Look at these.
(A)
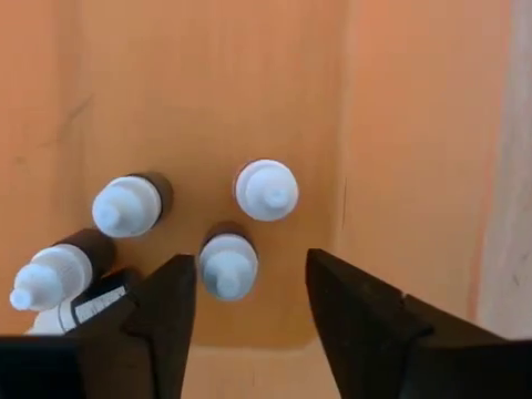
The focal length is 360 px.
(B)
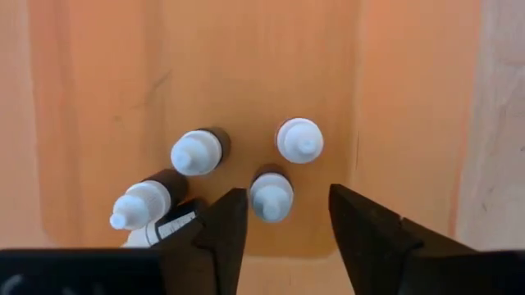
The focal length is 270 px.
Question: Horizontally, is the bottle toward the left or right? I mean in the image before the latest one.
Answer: left

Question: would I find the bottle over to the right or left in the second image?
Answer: left

